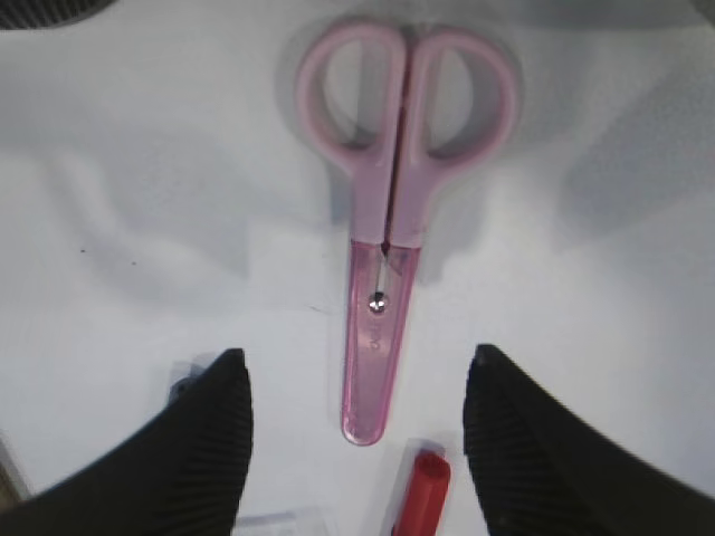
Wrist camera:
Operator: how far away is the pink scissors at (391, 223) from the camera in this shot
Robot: 5.6 inches.
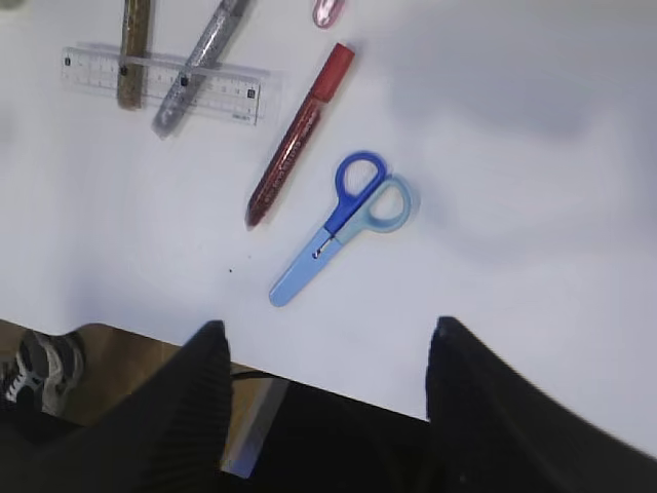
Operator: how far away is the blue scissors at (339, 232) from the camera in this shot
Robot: 12.4 inches.
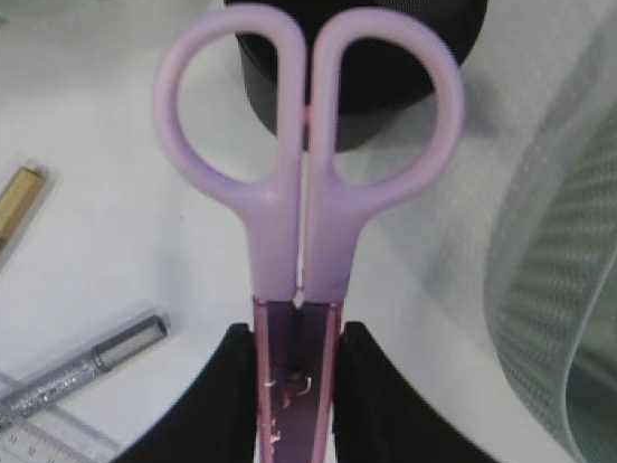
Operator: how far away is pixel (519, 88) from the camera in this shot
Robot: 10.9 inches.
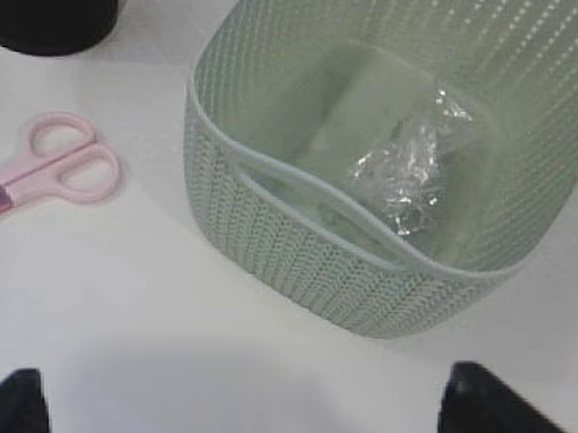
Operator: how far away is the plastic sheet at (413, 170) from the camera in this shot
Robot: 14.1 inches.
